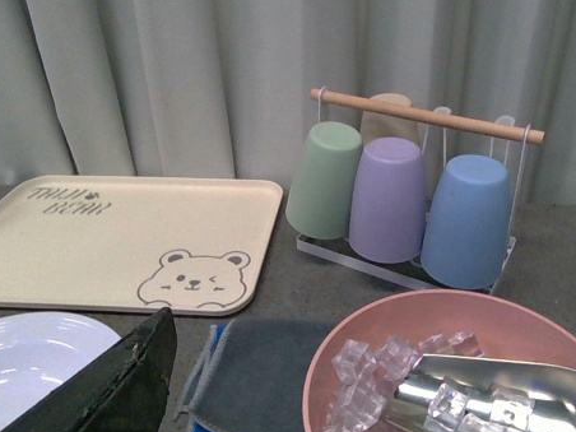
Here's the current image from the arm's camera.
What does the arm have to do, in the gripper's frame, to bring its fingertips to the metal scoop seen at (570, 405)? Answer: Roughly 13.6 centimetres right, 18.7 centimetres down and 12.9 centimetres forward.
